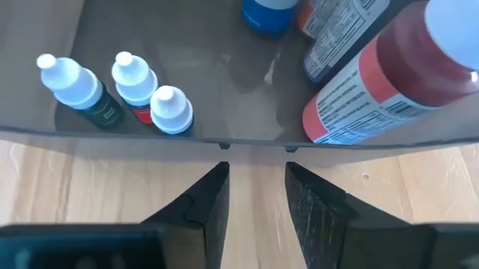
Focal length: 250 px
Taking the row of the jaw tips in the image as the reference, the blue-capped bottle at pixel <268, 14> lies above it.
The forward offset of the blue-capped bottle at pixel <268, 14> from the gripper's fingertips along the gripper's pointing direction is 2.8 in.
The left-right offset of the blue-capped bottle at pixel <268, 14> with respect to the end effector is 0.3 in right.
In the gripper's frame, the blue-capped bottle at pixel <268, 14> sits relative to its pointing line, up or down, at 2.8 in up.
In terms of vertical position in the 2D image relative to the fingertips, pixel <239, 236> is further down.
